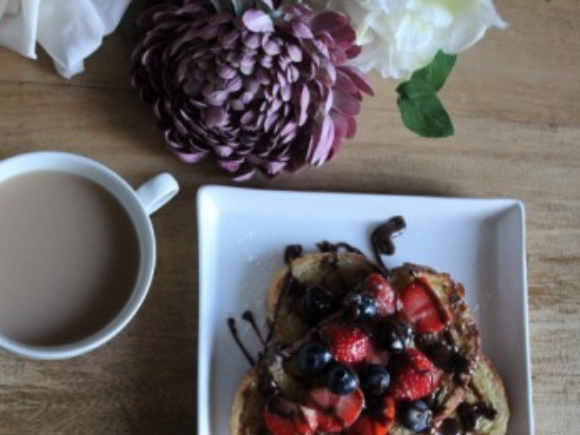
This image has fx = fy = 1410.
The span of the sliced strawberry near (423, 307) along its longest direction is 3 centimeters.
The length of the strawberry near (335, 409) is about 3 centimeters.
